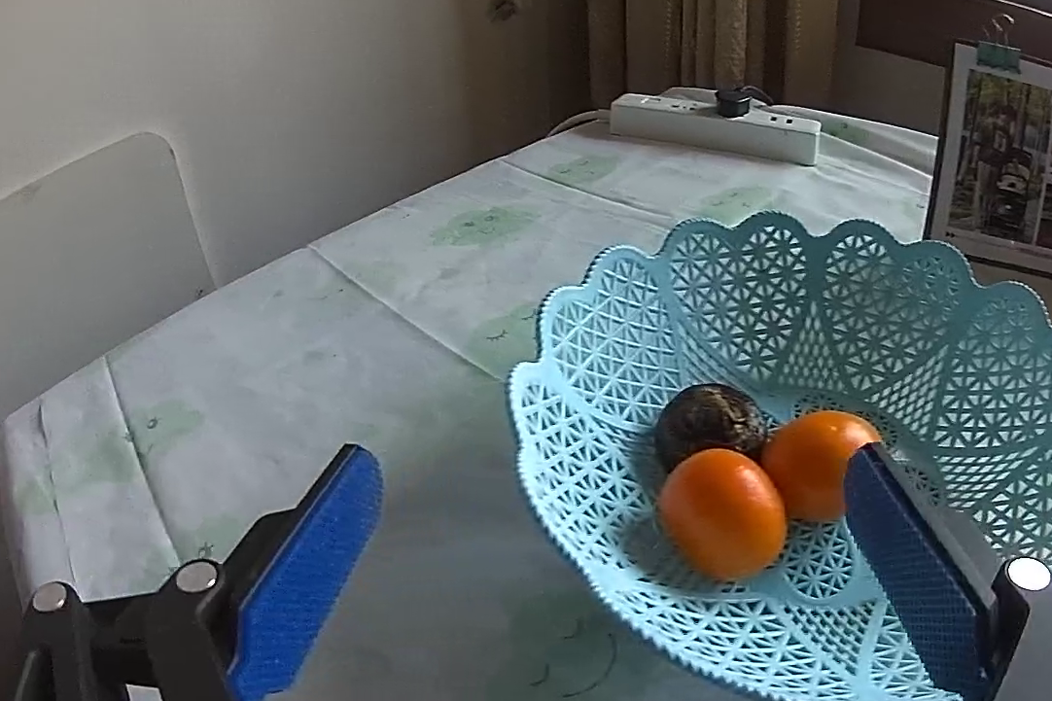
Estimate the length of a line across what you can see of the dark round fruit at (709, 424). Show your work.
Actual span ≈ 4.0 cm
Opposite edges: (653, 432), (767, 417)
Span in pixels = √((767 - 653)² + (432 - 417)²) = 115 px
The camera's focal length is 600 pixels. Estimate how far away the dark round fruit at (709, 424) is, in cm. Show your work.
Distance = focal length · actual span / span in pixels = 600 · 4.0 / 115 = 20.9 cm
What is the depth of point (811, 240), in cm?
26.2
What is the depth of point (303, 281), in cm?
32.0
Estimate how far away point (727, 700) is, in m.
0.138
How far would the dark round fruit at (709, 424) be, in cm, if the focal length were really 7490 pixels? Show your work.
Distance = focal length · actual span / span in pixels = 7490 · 4.0 / 115 = 260.5 cm
